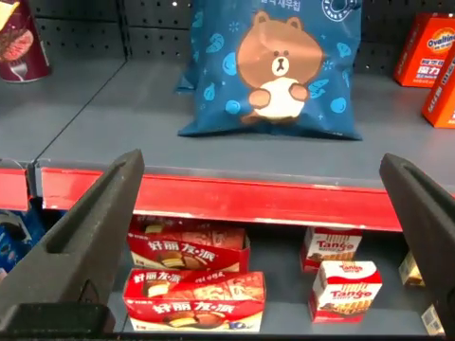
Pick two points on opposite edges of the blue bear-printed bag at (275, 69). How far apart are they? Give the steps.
True span ≈ 16.1 cm
Edges: (197, 69), (351, 69)
Span in pixels = 351 − 197 = 154 px
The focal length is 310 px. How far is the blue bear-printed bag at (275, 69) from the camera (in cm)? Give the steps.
Depth = focal length × true span / span in pixels = 310 × 16.1 / 154 = 32.4 cm
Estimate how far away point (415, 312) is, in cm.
62.1
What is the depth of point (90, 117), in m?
0.375
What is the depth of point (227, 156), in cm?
32.1
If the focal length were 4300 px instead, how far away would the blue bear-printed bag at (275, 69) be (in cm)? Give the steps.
Depth = focal length × true span / span in pixels = 4300 × 16.1 / 154 = 449.5 cm
